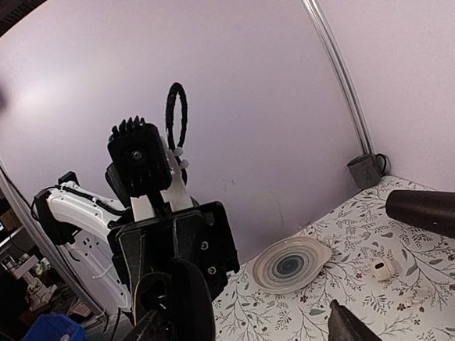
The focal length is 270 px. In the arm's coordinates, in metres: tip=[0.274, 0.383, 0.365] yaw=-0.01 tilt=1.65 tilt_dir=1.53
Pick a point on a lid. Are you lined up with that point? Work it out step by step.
Lid: at (191, 313)
Going straight down, the gripper lands: below the image
Error right in the image ≈ -0.023 m
Error up in the image ≈ 0.008 m
Image right, in the arm's axes = (cos(yaw), sin(yaw)) = (cos(-0.01), sin(-0.01)) = (1.000, -0.010)
Image up, in the arm's axes = (-sin(yaw), cos(yaw)) = (0.010, 1.000)
Move = error right × image right + error up × image up = -0.023 × (1.000, -0.010) + 0.008 × (0.010, 1.000) = (-0.023, 0.008) m
New position = tip + move = (0.274, 0.383) + (-0.023, 0.008) = (0.251, 0.391) m
Distance to move = √((-0.023)² + 0.008²) = 0.024 m
Lined up (within 0.02 m)? 0.024 ≥ 0.02, so no
